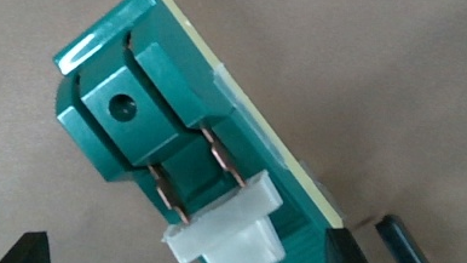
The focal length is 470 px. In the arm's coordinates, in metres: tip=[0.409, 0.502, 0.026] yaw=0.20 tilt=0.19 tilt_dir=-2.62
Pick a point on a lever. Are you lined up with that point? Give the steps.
Lever: at (238, 243)
Going straight down, the gripper lands at: (188, 238)
Offset right in the image ≈ 0.020 m
Offset up in the image ≈ 0.010 m
Image right, in the arm's axes = (cos(yaw), sin(yaw)) = (cos(0.20), sin(0.20)) = (0.980, 0.199)
Image up, in the arm's axes = (-sin(yaw), cos(yaw)) = (-0.199, 0.980)
Move = offset right * image right + offset up * image up = 0.020 * (0.980, 0.199) + 0.010 * (-0.199, 0.980) = (0.018, 0.014) m
Goal = tip + move = (0.409, 0.502) + (0.018, 0.014) = (0.427, 0.516) m
Length of the move = sqrt(0.018^2 + 0.014^2) = 0.023 m
Lined up (within 0.02 m)? 0.023 >= 0.02, so no
